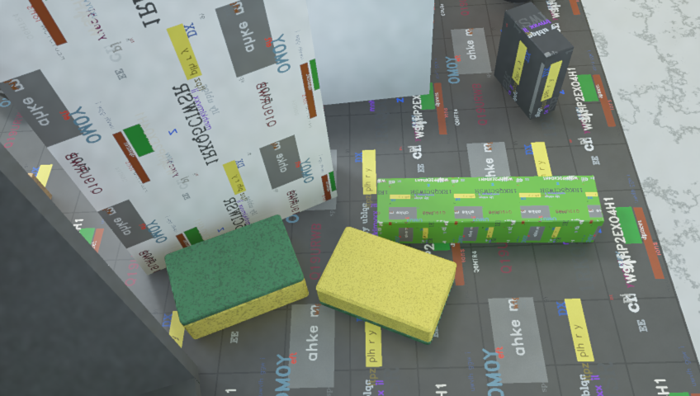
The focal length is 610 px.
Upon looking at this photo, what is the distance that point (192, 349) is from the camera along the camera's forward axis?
1.633ft

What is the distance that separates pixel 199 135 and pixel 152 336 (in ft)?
0.466

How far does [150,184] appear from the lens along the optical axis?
0.451m

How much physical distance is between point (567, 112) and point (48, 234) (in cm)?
49.4

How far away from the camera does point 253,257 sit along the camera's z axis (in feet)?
1.636

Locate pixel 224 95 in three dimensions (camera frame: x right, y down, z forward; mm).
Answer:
(-86, -70, 415)

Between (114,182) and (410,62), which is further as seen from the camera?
(410,62)

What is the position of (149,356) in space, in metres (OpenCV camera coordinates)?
(-0.138, 0.109, 0.417)

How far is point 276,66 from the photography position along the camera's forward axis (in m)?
0.415

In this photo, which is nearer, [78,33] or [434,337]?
[78,33]

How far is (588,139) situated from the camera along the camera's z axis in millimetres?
586

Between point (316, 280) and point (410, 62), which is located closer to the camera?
point (316, 280)

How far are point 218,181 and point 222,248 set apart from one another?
6.1cm

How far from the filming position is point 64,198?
1.944 feet

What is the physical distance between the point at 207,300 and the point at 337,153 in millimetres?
199

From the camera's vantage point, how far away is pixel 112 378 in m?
0.428

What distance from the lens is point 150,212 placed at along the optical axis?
18.71 inches
